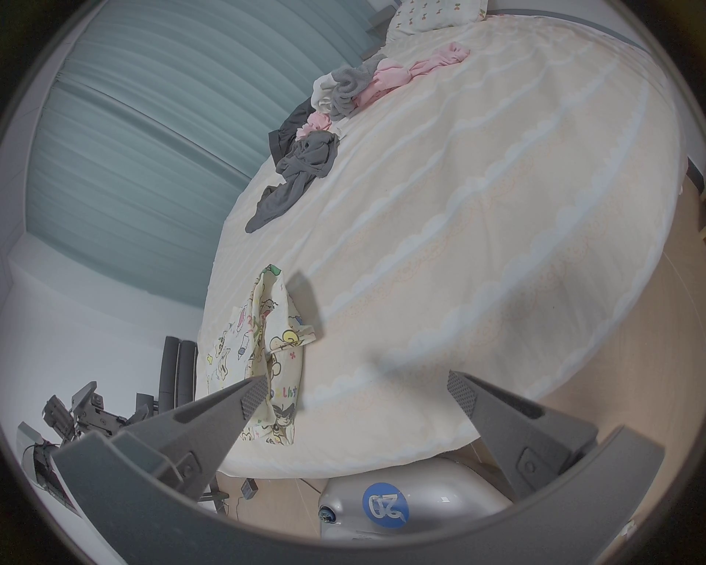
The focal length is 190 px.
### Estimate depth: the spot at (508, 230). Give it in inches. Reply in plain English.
Roughly 4.4 inches from the viewpoint.

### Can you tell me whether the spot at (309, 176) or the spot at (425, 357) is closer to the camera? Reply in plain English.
The nearer one is the spot at (425, 357).

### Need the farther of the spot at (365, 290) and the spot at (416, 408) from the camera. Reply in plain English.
The spot at (365, 290), it's more distant.

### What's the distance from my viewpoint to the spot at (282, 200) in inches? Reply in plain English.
Its depth is about 15.2 inches.

